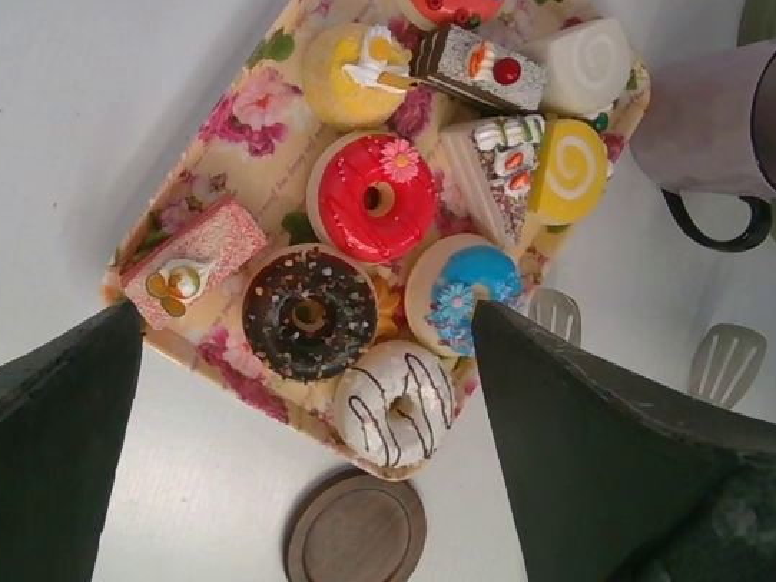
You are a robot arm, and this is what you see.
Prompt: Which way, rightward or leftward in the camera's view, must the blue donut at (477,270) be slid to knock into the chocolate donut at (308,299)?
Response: leftward

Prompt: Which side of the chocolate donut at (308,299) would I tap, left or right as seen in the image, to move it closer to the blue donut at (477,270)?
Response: left

